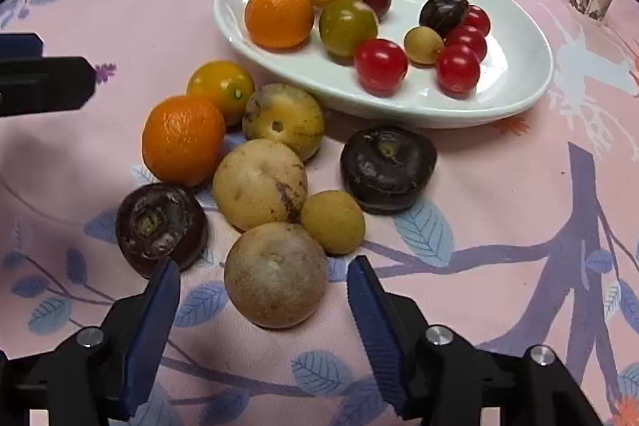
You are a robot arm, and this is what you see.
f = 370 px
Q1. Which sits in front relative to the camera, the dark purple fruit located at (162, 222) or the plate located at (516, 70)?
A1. the dark purple fruit

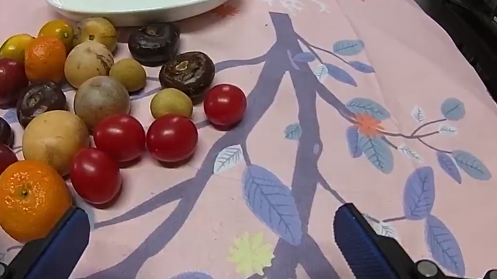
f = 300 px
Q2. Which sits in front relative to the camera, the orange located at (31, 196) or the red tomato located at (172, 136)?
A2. the orange

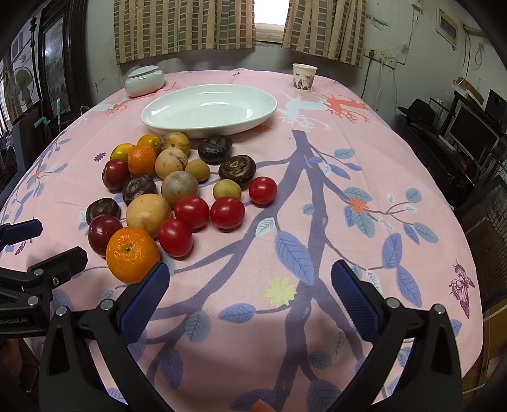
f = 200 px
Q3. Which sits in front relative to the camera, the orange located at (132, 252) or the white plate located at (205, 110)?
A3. the orange

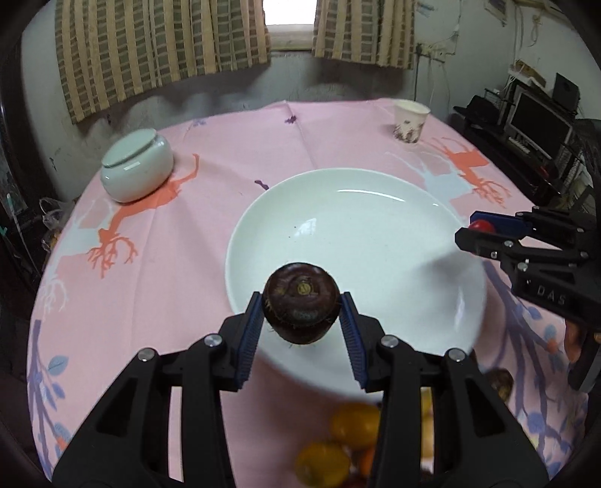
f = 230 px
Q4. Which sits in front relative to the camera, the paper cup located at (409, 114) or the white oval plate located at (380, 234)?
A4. the white oval plate

